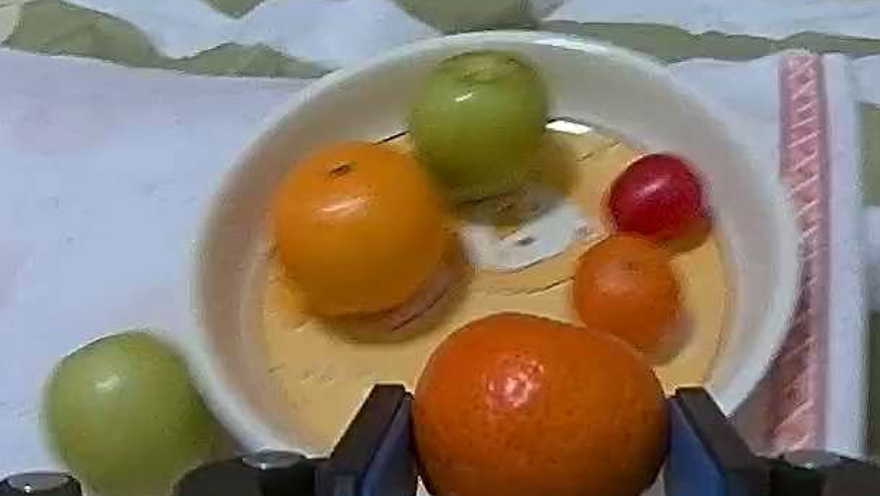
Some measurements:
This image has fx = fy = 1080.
Was the camera aimed too far right to have the cream bowl at (247, 210) centred? Answer in JSON.
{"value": "yes"}
If the image were rotated 180 degrees in its own plane, which side of the green apple would the small orange fruit at (628, 286) be on, left or right? Answer in JSON.
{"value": "left"}
Measuring horizontal pixel position from the image's left edge, is the green apple nearer to that edge than the small red fruit at (659, 196)? Answer in JSON.
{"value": "yes"}
